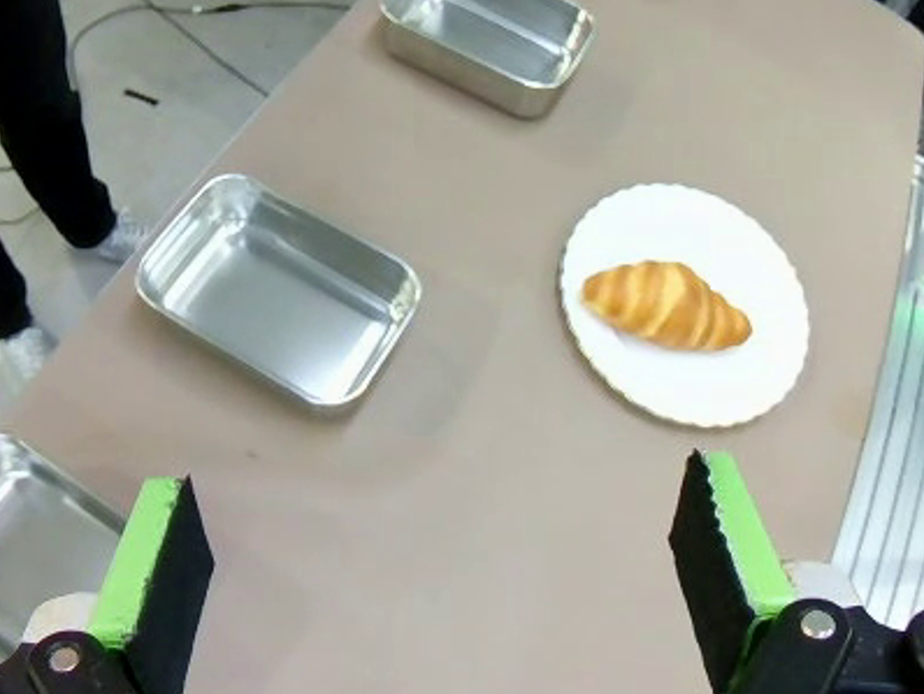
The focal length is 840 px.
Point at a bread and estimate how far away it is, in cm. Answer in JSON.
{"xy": [658, 300], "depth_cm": 62.5}
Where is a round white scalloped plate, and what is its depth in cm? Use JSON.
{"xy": [693, 228], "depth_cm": 69.9}
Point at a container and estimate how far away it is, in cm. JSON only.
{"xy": [507, 42], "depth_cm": 80.2}
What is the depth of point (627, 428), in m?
0.61
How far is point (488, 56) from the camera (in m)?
0.79
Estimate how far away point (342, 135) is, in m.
0.72
